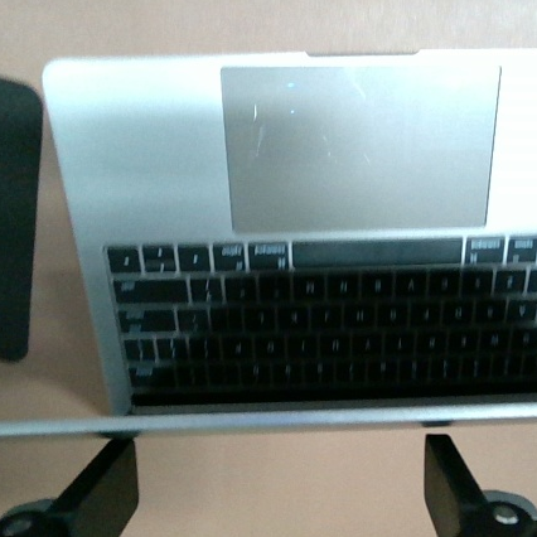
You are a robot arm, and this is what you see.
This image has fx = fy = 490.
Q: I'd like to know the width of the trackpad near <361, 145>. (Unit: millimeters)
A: Best guess: 85mm.
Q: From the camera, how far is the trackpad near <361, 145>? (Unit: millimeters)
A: Estimated at 247mm.
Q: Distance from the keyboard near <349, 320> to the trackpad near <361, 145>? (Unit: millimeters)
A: Roughly 98mm in a straight line.
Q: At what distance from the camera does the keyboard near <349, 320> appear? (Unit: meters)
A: It's about 0.279m away.
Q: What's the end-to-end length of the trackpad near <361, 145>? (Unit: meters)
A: I'd guess 0.135m.
